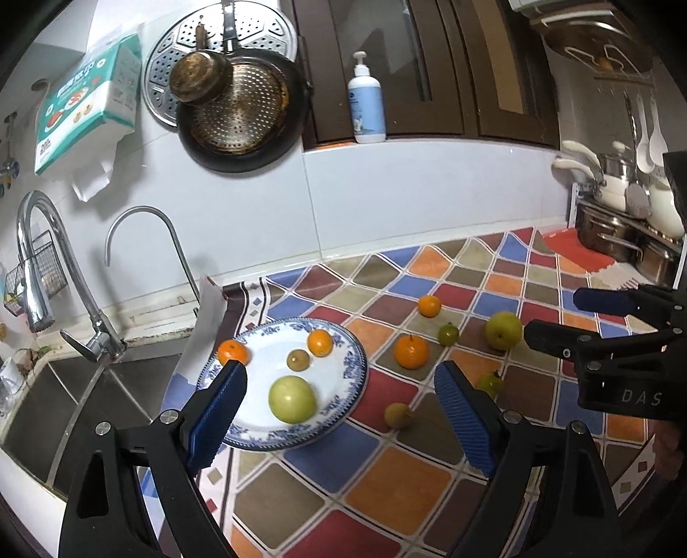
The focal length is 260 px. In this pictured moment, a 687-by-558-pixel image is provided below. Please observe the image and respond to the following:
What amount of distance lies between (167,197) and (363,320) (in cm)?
41.7

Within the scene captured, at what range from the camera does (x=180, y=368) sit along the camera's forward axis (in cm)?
31.5

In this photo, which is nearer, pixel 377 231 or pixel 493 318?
pixel 493 318

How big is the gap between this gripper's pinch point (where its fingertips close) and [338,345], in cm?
20.9

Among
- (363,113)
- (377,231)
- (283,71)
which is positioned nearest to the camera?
(283,71)

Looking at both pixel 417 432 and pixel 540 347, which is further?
pixel 417 432

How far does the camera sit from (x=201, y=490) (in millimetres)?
176

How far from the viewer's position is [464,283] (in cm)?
43.4

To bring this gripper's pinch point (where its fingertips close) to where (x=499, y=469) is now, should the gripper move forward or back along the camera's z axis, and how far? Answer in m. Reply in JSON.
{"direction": "back", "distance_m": 0.084}

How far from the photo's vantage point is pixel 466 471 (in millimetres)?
170

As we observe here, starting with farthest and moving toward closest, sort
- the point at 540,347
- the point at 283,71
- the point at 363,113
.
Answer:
the point at 363,113 → the point at 283,71 → the point at 540,347

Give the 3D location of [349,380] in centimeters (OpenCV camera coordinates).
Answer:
(1.0, 9.8, 28.0)

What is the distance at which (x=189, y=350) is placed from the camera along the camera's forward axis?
13.18 inches

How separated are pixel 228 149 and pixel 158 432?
41.1 centimetres

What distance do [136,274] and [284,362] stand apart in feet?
1.326

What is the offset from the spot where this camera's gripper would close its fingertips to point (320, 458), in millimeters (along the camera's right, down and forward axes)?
(-18, 121, 80)

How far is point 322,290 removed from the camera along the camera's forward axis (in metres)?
0.482

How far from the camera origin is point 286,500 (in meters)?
0.173

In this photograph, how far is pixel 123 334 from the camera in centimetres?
45.7

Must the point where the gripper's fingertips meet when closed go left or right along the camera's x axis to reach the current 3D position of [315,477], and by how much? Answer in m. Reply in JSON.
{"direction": "left", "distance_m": 0.022}

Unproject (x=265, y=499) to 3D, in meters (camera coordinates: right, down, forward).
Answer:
(-0.066, 0.185, 0.173)

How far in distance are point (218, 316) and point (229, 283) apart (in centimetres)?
7.7

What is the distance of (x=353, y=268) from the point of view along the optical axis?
48.9 centimetres

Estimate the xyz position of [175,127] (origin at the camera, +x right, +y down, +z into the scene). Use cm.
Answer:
(-29.0, -28.9, 32.9)

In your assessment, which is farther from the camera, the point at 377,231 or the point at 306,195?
the point at 377,231

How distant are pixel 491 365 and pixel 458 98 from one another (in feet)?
1.841

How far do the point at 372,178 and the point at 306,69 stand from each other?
0.861 feet
